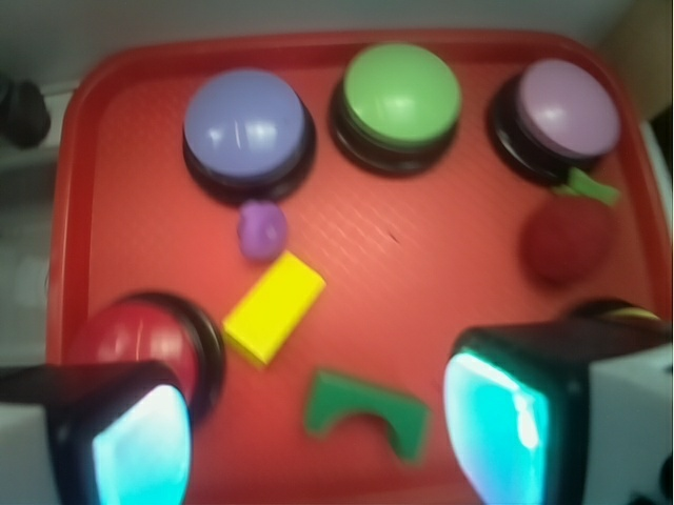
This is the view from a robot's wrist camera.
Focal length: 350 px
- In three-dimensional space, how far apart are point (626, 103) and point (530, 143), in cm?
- 12.0 cm
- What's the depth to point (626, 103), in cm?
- 24.5 cm
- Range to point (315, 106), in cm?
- 23.7 cm
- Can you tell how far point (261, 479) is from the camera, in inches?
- 7.5 in
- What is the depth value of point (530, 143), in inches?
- 8.5 in
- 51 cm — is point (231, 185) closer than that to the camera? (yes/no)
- yes
